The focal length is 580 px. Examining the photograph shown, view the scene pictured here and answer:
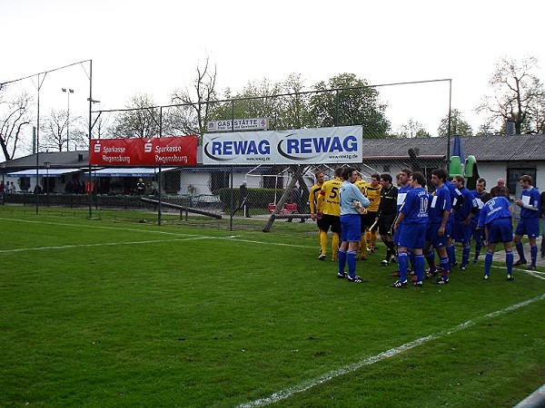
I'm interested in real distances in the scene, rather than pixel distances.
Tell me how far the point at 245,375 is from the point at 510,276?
7144 millimetres

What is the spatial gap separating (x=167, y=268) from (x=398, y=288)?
4.25m

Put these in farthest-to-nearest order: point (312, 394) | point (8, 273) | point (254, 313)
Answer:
point (8, 273) → point (254, 313) → point (312, 394)

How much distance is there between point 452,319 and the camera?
23.7 feet

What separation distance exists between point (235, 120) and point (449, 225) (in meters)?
11.5

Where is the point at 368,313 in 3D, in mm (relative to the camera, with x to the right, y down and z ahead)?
(1230, 1405, 7406)

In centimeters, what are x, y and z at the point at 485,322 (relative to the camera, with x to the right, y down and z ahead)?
(264, 147, 715)

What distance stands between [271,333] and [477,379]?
7.28 ft

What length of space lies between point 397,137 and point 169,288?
1332 inches

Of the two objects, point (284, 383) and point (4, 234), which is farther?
point (4, 234)

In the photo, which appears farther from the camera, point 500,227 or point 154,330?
point 500,227

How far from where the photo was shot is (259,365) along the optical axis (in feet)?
17.0

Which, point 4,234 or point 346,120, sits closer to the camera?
point 4,234

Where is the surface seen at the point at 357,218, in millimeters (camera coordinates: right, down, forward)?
(1452, 256, 9867)

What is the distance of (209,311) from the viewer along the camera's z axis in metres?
7.30

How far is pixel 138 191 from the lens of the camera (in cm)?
3847

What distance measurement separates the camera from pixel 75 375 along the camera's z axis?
191 inches

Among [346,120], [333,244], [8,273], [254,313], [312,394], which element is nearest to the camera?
[312,394]

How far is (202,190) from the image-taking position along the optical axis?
34531 millimetres

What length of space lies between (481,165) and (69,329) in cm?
3417

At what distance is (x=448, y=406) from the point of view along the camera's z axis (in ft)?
14.3

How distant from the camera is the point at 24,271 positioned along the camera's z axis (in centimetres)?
1009

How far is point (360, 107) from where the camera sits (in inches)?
882
